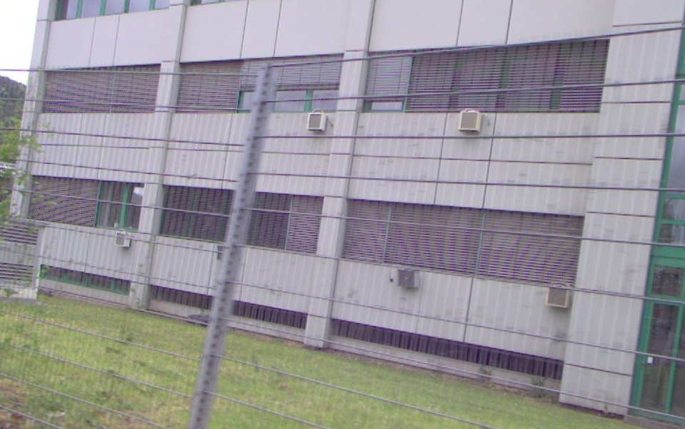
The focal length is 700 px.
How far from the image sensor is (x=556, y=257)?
657 inches

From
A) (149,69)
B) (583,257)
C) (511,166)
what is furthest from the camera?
(511,166)

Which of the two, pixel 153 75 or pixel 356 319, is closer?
pixel 153 75

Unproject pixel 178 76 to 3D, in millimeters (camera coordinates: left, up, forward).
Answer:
(995, 798, 4427)

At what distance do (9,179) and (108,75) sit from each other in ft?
3.50

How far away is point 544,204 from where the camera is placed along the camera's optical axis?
1688 cm

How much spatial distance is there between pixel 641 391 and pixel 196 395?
11242mm

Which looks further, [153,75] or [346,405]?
[346,405]

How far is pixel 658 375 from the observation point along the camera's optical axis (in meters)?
16.6

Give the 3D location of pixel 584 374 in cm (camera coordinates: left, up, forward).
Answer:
(-529, -335, 1500)

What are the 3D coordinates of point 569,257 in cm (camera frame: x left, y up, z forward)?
(-537, -97, 1649)

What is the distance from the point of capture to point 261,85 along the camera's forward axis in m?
4.07

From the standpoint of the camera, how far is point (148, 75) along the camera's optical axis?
4486mm

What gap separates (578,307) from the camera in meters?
15.3

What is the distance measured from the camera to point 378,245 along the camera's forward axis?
19.4 m

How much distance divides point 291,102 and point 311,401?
4138 mm

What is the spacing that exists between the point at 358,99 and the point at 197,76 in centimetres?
119

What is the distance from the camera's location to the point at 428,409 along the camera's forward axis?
831 centimetres

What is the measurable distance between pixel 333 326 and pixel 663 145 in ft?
57.4

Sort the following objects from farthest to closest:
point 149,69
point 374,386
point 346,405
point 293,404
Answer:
point 374,386 → point 346,405 → point 293,404 → point 149,69

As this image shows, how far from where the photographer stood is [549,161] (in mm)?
17004

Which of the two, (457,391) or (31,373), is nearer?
(31,373)

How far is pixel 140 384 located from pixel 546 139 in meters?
5.08
